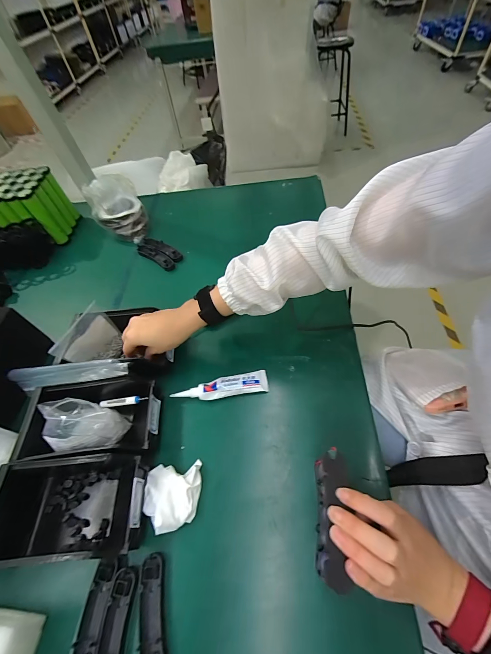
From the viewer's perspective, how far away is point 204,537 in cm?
34.4

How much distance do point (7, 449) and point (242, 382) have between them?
1.177 feet

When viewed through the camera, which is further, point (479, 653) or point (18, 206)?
point (18, 206)

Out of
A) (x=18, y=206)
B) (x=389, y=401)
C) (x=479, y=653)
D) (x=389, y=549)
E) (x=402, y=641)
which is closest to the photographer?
(x=389, y=549)

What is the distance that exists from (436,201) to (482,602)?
0.372 metres

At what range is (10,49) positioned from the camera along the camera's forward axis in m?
0.512

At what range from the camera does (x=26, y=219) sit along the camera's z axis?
694 millimetres

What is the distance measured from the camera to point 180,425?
0.428 metres

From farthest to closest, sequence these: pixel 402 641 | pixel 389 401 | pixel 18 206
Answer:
pixel 18 206 → pixel 389 401 → pixel 402 641

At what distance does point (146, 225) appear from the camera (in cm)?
74.7

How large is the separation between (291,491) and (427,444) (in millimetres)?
188

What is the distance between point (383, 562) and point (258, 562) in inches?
6.19

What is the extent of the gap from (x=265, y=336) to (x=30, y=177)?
0.735 meters

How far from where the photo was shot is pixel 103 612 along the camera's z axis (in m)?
0.311

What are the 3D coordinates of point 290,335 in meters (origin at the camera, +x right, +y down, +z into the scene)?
(0.078, 0.015, 0.486)

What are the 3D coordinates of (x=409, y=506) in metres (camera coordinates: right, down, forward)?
(0.233, 0.256, 0.395)

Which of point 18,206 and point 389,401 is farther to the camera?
point 18,206

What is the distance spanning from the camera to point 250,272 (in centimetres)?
36.5

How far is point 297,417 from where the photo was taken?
16.42 inches

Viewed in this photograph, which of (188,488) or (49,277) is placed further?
(49,277)

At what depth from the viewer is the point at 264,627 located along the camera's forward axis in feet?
0.967

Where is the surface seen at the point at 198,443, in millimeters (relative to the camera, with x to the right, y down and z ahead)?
(-69, 172, 410)

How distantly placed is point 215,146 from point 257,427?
103.0 cm
